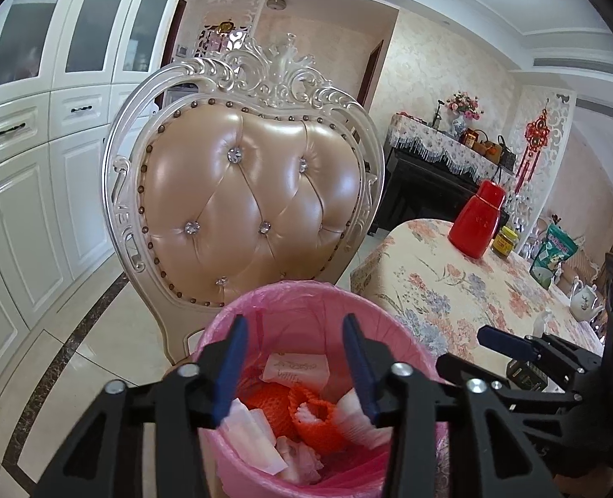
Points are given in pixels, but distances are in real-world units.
Question: What is the Euclidean distance between the point at (151,130) and the point at (231,434)? Roughly is fine.
Answer: The segment joining the point at (151,130) and the point at (231,434) has a length of 39cm.

Question: Please compute the straight-line distance between the point at (222,403) and the point at (302,461). Roughly is fine.
Answer: The estimated distance from the point at (302,461) to the point at (222,403) is 29cm.

Question: How far is the point at (421,171) to the point at (413,92)? Roughly is fine.
Answer: The real-world distance between the point at (421,171) and the point at (413,92) is approximately 94cm.

